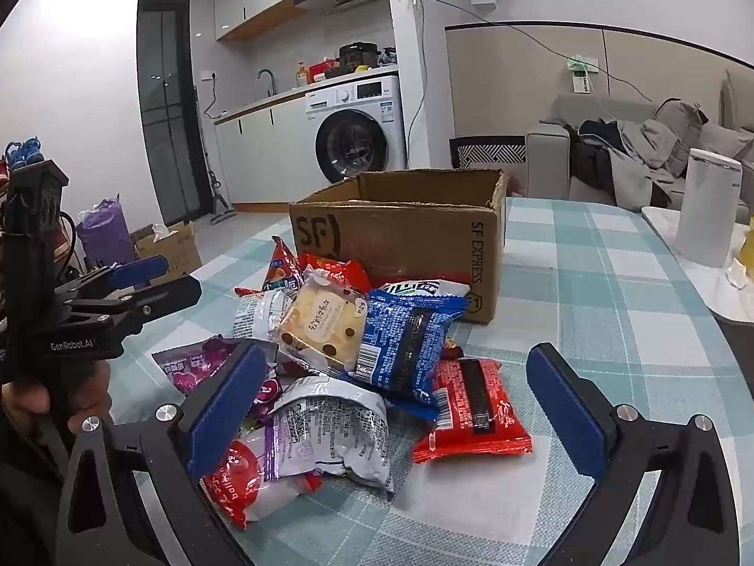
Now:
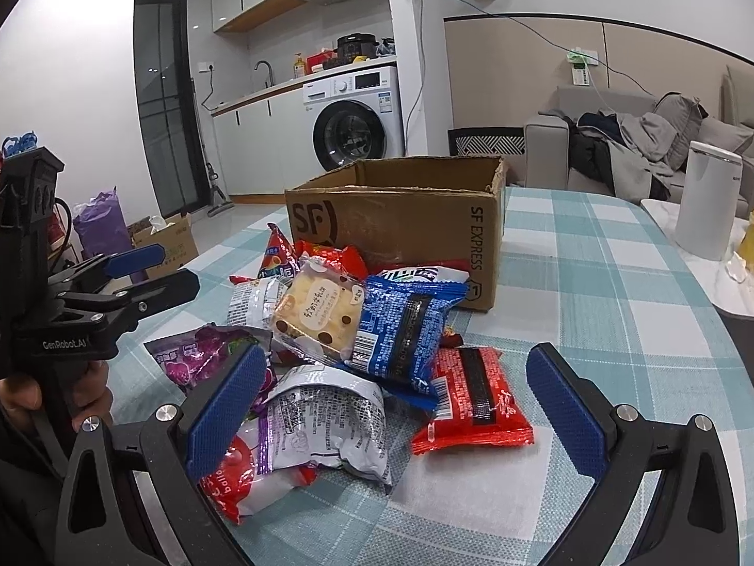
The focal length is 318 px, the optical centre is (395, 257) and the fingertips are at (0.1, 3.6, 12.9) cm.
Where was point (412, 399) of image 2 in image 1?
[414, 410]
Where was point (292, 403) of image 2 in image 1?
[298, 413]
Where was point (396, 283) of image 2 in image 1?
[398, 297]
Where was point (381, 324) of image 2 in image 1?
[384, 337]
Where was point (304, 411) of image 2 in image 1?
[310, 421]
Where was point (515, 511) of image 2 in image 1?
[513, 516]
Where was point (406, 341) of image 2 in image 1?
[408, 354]
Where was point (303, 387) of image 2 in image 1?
[309, 398]
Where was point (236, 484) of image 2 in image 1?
[243, 491]
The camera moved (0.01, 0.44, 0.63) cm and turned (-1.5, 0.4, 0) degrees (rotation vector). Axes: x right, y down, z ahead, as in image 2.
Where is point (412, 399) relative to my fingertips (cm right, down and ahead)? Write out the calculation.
Same point in image 1: (414, 410)
Lens distortion: small
With the camera's turn undone = (414, 410) rotated by (1.5, -0.4, 0) degrees = (412, 400)
Disparity in y = 400 - 399 = 1 px, too small to triangulate
Depth by eye ~ 17.3 cm
Right of the camera ~ 1.0 cm
Down from the camera ~ 8.3 cm
From the fingertips = (right, down, depth) - fingertips = (1.0, 8.3, 17.3) - (0.1, 3.6, 12.9) = (0.9, 4.7, 4.4) cm
Would closing now pinch that exact spot? no
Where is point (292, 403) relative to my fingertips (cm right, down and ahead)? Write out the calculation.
Same point in image 1: (298, 413)
Lens distortion: too large to triangulate
Depth by eye ~ 15.5 cm
Right of the camera ~ -5.6 cm
Down from the camera ~ 8.0 cm
From the fingertips = (right, down, depth) - fingertips = (-5.6, 8.0, 15.5) - (0.1, 3.6, 12.9) = (-5.7, 4.4, 2.6) cm
Would closing now pinch that exact spot? no
